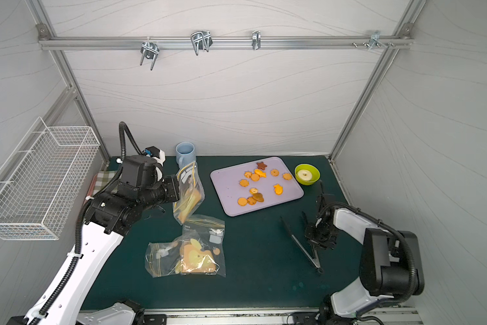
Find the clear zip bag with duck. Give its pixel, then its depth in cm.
(188, 254), 86.1 cm
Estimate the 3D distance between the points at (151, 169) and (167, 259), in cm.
45.2
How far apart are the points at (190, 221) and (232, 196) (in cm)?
22.9
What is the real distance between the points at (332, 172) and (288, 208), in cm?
35.1
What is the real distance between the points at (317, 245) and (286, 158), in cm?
51.8
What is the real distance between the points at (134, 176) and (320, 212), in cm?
56.5
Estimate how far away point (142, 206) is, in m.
0.483
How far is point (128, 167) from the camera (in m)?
0.482
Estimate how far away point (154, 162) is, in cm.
50.7
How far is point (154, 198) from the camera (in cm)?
55.0
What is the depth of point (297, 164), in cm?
112.1
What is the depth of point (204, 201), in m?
0.876
